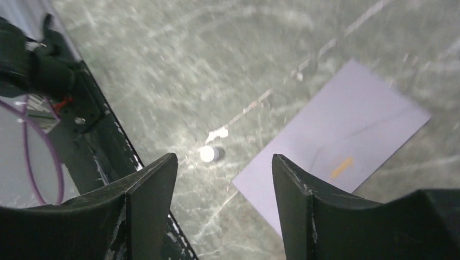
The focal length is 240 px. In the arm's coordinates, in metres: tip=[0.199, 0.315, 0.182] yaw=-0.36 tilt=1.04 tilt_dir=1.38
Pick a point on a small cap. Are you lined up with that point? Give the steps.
Small cap: at (208, 151)
Going straight down, the gripper lands at: (265, 161)
Gap right in the picture ≈ -0.071 m
Gap up in the picture ≈ 0.013 m
Picture right, in the arm's axes = (cos(yaw), sin(yaw)) = (cos(-0.36), sin(-0.36)) = (0.936, -0.352)
Picture up, in the arm's axes = (-sin(yaw), cos(yaw)) = (0.352, 0.936)
Move = gap right × picture right + gap up × picture up = -0.071 × (0.936, -0.352) + 0.013 × (0.352, 0.936) = (-0.062, 0.037) m
Target = tip + move = (0.199, 0.315) + (-0.062, 0.037) = (0.137, 0.352) m
Length of the move = √((-0.062)² + 0.037²) = 0.072 m
Lined up (within 0.02 m)? 0.072 ≥ 0.02, so no
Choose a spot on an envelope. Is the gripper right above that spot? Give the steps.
Envelope: at (358, 120)
Going straight down, the gripper lands at: (265, 161)
Gap right in the picture ≈ 0.113 m
Gap up in the picture ≈ 0.048 m
Picture right, in the arm's axes = (cos(yaw), sin(yaw)) = (cos(-0.36), sin(-0.36)) = (0.936, -0.352)
Picture up, in the arm's axes = (-sin(yaw), cos(yaw)) = (0.352, 0.936)
Move = gap right × picture right + gap up × picture up = 0.113 × (0.936, -0.352) + 0.048 × (0.352, 0.936) = (0.123, 0.005) m
Target = tip + move = (0.199, 0.315) + (0.123, 0.005) = (0.322, 0.320) m
Length of the move = √(0.123² + 0.005²) = 0.123 m
Lined up (within 0.02 m)? 0.123 ≥ 0.02, so no
